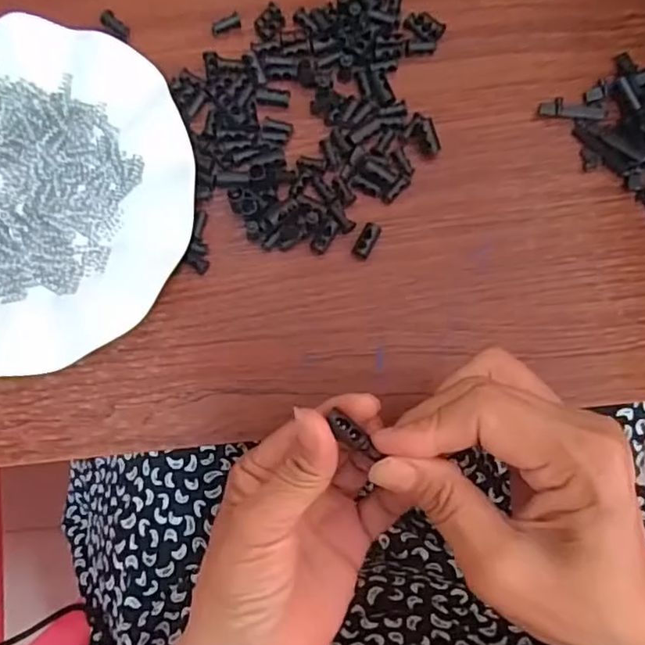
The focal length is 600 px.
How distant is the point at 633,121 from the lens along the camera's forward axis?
1.093 feet

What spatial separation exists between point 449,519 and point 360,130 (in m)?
0.213

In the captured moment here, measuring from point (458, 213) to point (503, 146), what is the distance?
46 mm

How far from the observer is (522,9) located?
363mm

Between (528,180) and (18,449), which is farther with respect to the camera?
(528,180)

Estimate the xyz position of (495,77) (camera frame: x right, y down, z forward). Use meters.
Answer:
(0.098, -0.139, 0.355)

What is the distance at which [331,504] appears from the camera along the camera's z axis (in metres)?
0.290

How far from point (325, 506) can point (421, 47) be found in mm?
257

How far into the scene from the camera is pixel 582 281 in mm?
337

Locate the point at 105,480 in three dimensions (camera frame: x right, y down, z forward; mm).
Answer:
(-172, 125, 463)

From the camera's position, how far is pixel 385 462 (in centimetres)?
23.2

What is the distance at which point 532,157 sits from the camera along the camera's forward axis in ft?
1.135

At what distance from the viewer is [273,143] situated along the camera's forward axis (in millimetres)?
333

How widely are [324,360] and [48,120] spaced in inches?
7.89

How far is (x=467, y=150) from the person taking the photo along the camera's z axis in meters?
0.345

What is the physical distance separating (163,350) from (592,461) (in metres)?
0.215

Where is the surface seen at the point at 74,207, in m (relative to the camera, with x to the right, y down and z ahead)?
(-0.135, -0.063, 0.324)

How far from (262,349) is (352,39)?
0.176 metres

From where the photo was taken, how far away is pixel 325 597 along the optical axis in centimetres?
26.6
